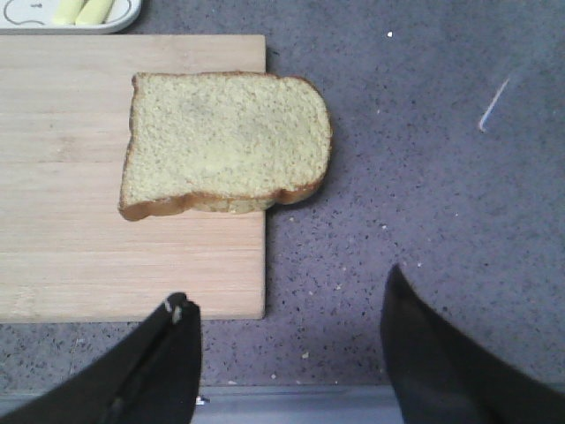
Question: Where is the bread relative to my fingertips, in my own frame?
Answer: I'd say 4 cm left, 0 cm up and 20 cm forward.

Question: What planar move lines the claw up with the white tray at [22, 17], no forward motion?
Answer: That's 24 cm left and 9 cm up.

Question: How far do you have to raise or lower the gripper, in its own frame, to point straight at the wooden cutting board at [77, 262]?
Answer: The up/down offset of the wooden cutting board at [77, 262] from the tool axis, in the gripper frame, is 6 cm down.

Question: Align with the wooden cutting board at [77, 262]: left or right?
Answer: Left, that's it.

